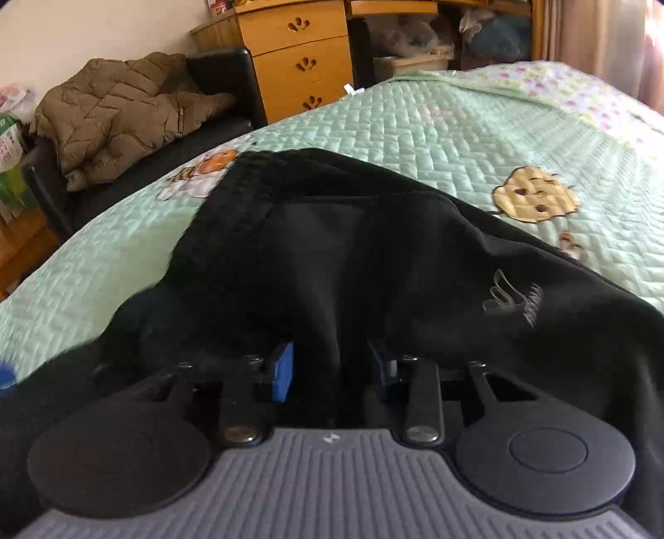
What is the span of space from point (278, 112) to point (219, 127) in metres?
0.289

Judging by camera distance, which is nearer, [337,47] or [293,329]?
[293,329]

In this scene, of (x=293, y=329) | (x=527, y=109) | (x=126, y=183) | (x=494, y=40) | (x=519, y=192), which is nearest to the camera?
(x=293, y=329)

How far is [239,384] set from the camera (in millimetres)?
75

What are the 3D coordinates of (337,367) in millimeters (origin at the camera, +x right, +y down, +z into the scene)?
(3, 43, 133)

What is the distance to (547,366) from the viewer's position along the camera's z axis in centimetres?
11.9

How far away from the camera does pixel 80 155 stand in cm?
65.3

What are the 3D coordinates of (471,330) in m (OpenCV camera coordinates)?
(0.066, 0.029, 0.134)

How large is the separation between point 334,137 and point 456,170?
15.2cm

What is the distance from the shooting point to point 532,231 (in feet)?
0.693

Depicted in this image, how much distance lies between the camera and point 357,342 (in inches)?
5.50

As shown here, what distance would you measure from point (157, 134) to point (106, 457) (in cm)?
88.7

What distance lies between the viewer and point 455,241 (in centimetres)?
15.4

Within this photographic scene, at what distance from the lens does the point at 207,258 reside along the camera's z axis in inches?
6.92

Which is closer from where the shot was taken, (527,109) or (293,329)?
(293,329)

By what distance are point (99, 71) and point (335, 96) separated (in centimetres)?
95.5

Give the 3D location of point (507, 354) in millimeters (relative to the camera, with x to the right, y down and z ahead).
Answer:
(83, 40, 127)

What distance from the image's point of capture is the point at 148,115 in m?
0.681

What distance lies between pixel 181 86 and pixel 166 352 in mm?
1173

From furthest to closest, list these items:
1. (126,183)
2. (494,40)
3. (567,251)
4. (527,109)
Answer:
(494,40) > (126,183) > (527,109) > (567,251)

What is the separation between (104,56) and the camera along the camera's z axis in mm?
812

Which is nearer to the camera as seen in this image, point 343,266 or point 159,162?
point 343,266

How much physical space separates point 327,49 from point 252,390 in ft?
4.055
